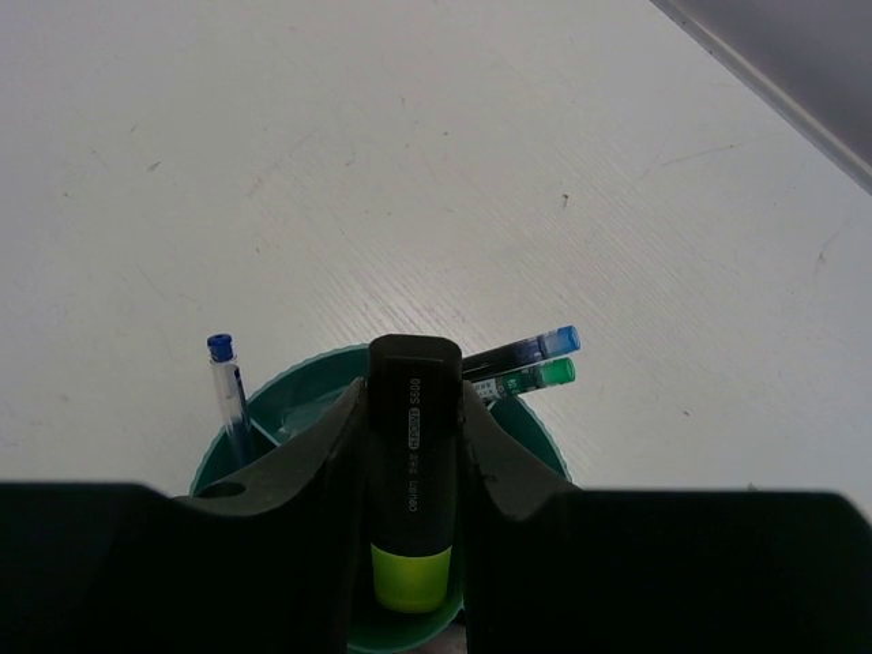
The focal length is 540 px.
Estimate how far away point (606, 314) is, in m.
0.328
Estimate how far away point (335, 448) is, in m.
0.096
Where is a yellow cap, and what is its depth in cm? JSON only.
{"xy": [410, 582], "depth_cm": 15.8}
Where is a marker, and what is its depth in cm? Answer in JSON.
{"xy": [562, 341], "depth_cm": 19.2}
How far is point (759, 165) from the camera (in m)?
0.364
